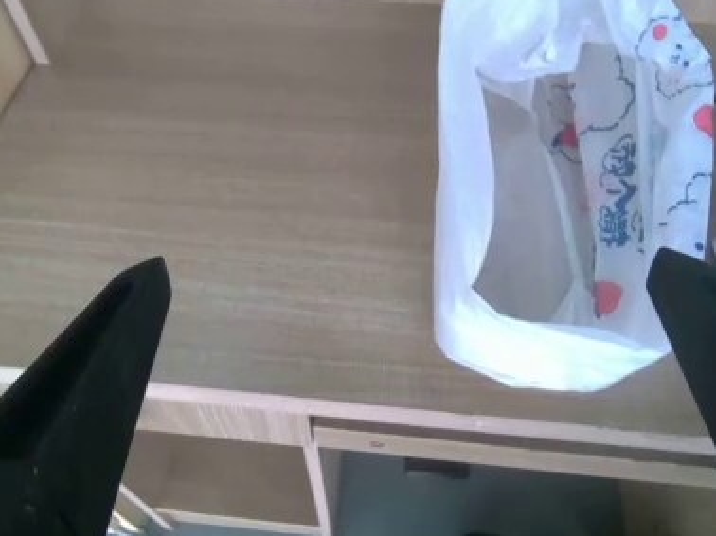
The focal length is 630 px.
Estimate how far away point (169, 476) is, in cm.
97.6
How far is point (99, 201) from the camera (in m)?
0.518
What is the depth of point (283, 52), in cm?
62.5
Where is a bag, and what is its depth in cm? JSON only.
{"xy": [572, 65], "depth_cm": 54.5}
